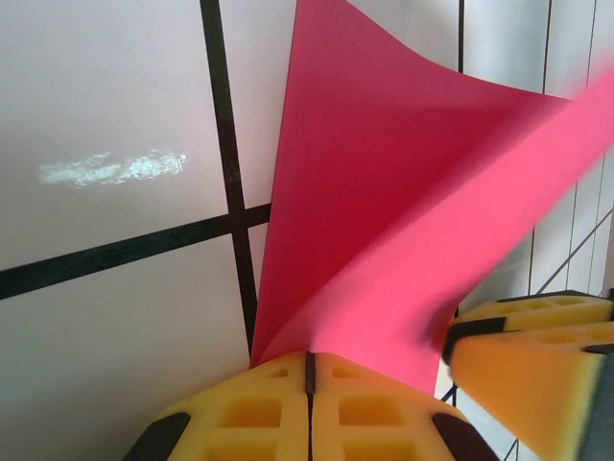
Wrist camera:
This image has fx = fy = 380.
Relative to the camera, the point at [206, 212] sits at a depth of 72 millimeters.
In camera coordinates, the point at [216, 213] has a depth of 73 millimeters.
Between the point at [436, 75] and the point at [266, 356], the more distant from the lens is the point at [436, 75].
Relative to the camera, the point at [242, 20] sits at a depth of 71 millimeters.
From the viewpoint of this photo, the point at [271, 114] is 79 millimeters away.
